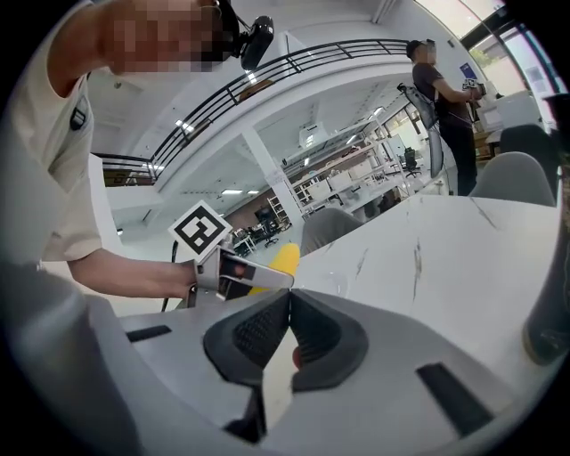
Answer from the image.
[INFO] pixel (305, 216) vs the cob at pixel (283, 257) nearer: The cob at pixel (283, 257).
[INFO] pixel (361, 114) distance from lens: 3.577 metres.
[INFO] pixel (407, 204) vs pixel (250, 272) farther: Pixel (407, 204).
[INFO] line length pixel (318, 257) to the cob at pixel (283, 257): 0.219 metres.
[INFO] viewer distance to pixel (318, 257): 0.425 metres.
